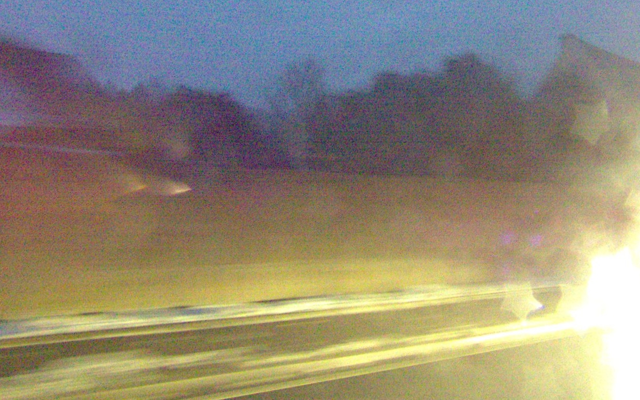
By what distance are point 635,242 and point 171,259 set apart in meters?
10.2

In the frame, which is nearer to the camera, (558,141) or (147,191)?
(147,191)

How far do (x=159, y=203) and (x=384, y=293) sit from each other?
10.8 feet

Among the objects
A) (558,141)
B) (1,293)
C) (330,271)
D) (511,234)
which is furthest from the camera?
(558,141)

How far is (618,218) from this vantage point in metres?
10.7

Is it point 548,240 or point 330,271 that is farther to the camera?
point 548,240

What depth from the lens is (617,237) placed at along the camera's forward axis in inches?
420

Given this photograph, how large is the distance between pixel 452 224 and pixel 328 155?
1383 cm

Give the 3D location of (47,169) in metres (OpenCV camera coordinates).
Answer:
(-2.94, -0.32, 5.86)

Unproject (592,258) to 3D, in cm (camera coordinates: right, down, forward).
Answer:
(572, 119, 1016)

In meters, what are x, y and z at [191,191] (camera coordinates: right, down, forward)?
(-1.58, -0.09, 6.52)

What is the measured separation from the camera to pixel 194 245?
21.5 ft

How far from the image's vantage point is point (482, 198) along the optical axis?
853 centimetres

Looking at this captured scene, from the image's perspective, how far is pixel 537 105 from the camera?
1683 centimetres

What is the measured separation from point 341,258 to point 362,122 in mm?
15320

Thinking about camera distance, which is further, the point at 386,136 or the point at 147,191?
the point at 386,136

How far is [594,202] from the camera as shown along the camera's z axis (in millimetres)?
10164

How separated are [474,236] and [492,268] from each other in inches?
28.1

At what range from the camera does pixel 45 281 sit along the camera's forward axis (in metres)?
5.88

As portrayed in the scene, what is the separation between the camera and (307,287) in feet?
23.5

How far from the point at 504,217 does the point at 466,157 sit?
1251 millimetres

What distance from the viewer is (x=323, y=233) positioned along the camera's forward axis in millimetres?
7261

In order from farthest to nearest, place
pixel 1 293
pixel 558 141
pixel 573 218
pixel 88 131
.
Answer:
1. pixel 558 141
2. pixel 573 218
3. pixel 88 131
4. pixel 1 293
